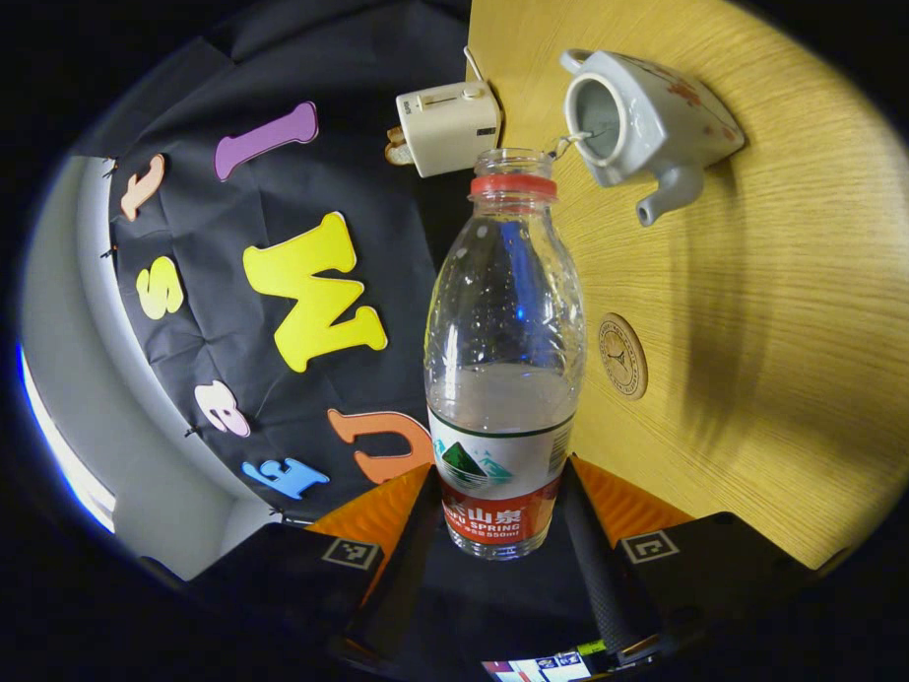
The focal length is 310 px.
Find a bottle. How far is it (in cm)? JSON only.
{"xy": [506, 330], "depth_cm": 9.4}
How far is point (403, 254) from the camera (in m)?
0.586
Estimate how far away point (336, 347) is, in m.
0.638
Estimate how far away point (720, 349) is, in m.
0.176
